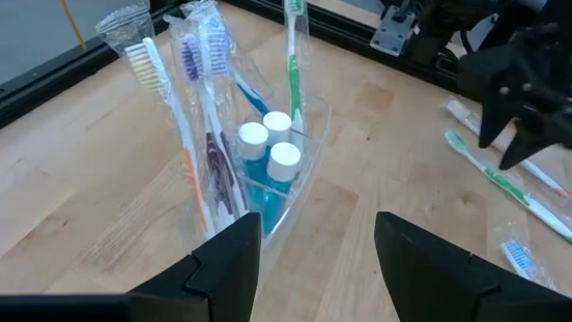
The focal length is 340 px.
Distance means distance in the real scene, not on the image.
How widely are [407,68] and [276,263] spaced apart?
15.36 inches

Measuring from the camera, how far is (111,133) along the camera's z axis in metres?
0.348

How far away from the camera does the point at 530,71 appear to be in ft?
0.973

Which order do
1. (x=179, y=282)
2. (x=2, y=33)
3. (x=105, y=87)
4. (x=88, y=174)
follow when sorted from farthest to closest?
(x=2, y=33) > (x=105, y=87) > (x=88, y=174) > (x=179, y=282)

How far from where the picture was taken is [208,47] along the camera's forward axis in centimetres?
20.2

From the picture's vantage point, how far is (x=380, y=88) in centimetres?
49.4

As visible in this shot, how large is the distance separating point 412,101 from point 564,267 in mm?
264

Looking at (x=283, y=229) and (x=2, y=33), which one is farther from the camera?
(x=2, y=33)

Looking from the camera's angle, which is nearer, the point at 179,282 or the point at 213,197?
the point at 179,282

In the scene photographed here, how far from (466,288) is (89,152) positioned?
0.351 metres

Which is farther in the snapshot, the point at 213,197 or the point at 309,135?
the point at 309,135

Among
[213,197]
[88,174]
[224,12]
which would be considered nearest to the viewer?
[213,197]

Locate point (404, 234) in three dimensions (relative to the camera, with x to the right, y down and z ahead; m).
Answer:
(0.031, 0.019, 0.086)

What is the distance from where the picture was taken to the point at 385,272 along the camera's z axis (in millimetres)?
97

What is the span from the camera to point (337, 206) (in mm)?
339

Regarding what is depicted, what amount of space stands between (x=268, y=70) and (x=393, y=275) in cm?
41.7

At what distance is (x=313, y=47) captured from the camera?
1.759 feet

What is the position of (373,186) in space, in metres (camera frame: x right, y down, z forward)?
(0.095, 0.028, 0.365)

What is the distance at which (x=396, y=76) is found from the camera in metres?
0.523

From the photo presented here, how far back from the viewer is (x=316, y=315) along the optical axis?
0.867ft

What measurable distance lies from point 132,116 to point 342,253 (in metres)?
0.266

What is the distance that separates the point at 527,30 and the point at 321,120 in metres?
0.223

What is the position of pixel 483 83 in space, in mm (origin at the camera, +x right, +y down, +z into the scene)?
(182, -72, 308)
